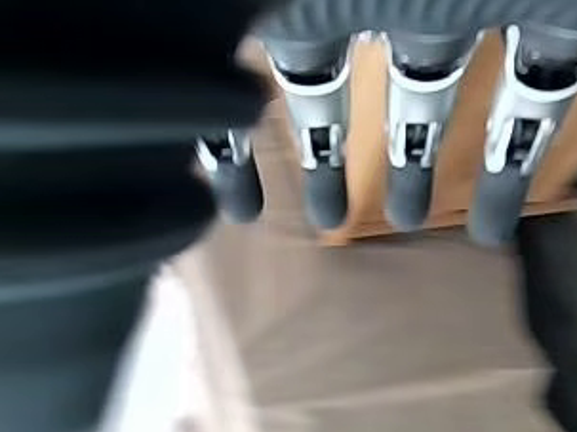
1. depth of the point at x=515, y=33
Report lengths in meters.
0.130
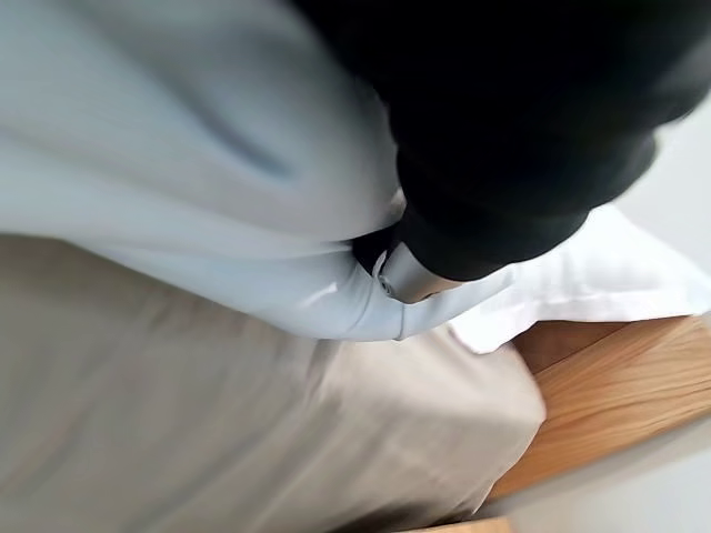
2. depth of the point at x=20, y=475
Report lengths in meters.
0.133
